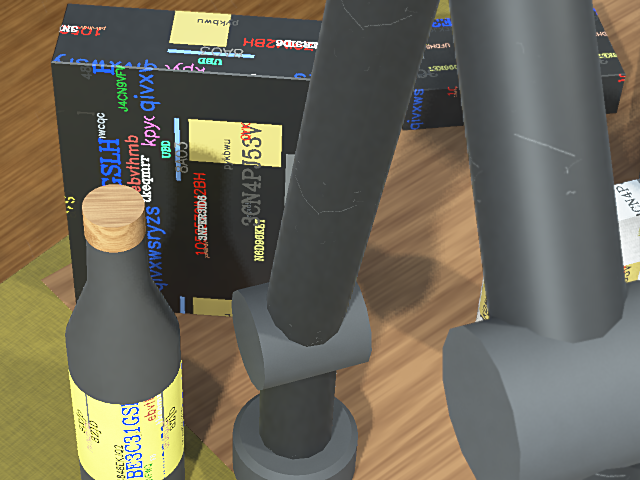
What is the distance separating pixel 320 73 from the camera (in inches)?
25.06

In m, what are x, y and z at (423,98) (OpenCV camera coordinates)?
(0.075, -0.102, 1.128)

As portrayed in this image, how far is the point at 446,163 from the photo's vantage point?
112.6 cm

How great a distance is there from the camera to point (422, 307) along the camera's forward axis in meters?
1.026

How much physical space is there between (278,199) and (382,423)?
0.152 meters

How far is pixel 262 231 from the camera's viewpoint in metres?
0.955

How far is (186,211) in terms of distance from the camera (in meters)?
0.947

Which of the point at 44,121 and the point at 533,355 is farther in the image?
the point at 44,121

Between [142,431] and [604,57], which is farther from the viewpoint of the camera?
[604,57]

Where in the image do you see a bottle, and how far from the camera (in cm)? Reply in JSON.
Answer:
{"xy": [124, 351], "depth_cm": 79.2}

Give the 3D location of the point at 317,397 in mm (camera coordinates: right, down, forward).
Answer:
(-1, 87, 858)

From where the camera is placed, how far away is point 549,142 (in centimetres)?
45.7

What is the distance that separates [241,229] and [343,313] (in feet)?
0.554

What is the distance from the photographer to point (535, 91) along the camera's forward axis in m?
0.456

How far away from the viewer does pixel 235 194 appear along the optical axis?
3.065 feet

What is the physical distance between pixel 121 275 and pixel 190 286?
0.749 feet

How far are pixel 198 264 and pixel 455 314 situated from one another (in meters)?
0.174

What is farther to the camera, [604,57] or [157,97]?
[604,57]
